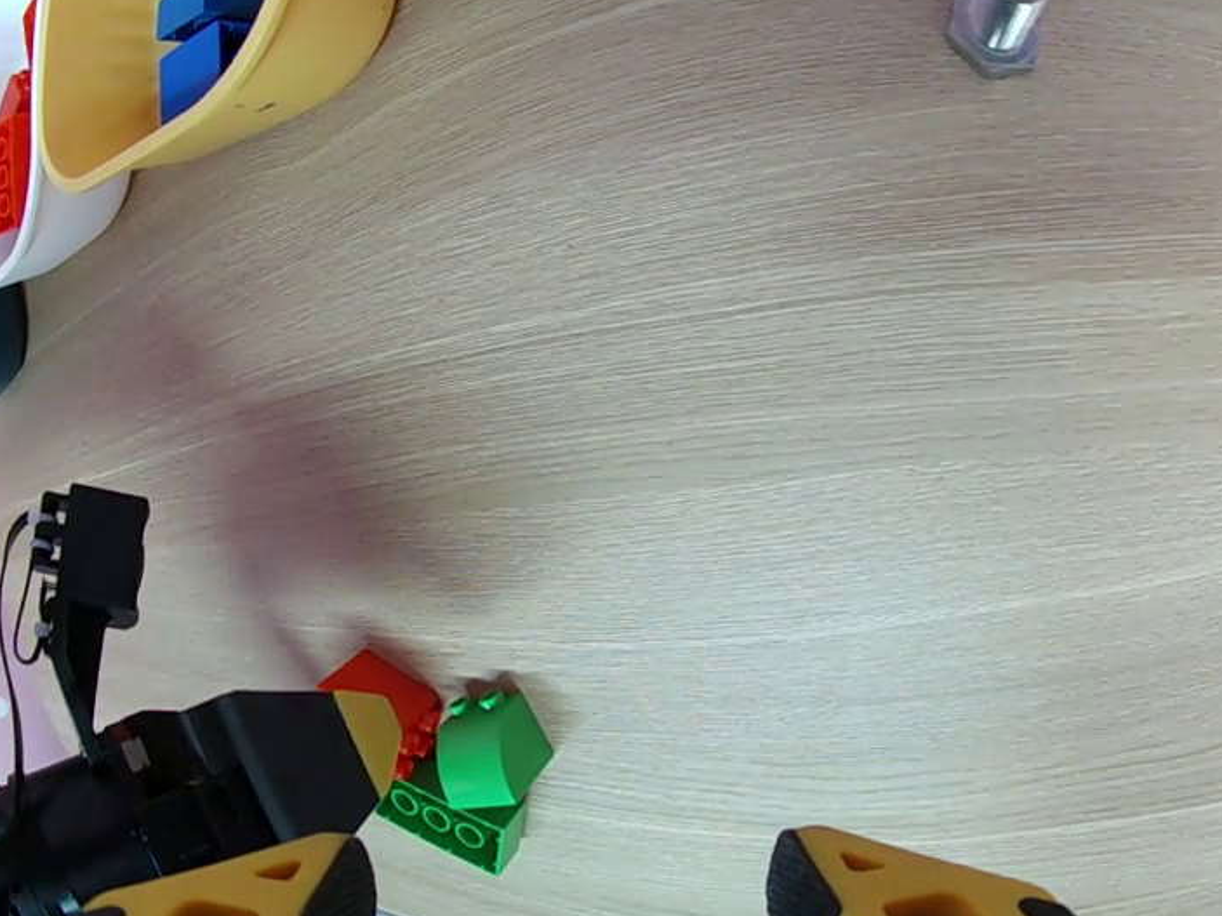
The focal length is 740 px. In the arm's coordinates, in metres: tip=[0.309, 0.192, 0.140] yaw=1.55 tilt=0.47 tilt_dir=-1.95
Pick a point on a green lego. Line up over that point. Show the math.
Green lego: at (491, 741)
Spot straight below the gripper: (773, 547)
Error right in the image: about -0.084 m
Error up in the image: about -0.078 m
Image right, in the arm's axes = (cos(yaw), sin(yaw)) = (cos(1.55), sin(1.55)) = (0.021, 1.000)
Image up, in the arm's axes = (-sin(yaw), cos(yaw)) = (-1.000, 0.021)
Move = error right * image right + error up * image up = -0.084 * (0.021, 1.000) + (-0.078) * (-1.000, 0.021) = (0.076, -0.086) m
Target = tip + move = (0.309, 0.192) + (0.076, -0.086) = (0.385, 0.106) m
Distance to move = sqrt(0.076^2 + (-0.086)^2) = 0.115 m
Already lined up (within 0.02 m)? 0.115 >= 0.02, so no
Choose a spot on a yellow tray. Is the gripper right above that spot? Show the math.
Yellow tray: at (327, 11)
Spot straight below the gripper: (773, 547)
Error right in the image: about -0.117 m
Error up in the image: about 0.161 m
Image right, in the arm's axes = (cos(yaw), sin(yaw)) = (cos(1.55), sin(1.55)) = (0.021, 1.000)
Image up, in the arm's axes = (-sin(yaw), cos(yaw)) = (-1.000, 0.021)
Move = error right * image right + error up * image up = -0.117 * (0.021, 1.000) + 0.161 * (-1.000, 0.021) = (-0.163, -0.114) m
Target = tip + move = (0.309, 0.192) + (-0.163, -0.114) = (0.146, 0.078) m
Distance to move = sqrt((-0.163)^2 + (-0.114)^2) = 0.199 m
Lined up (within 0.02 m)? 0.199 >= 0.02, so no
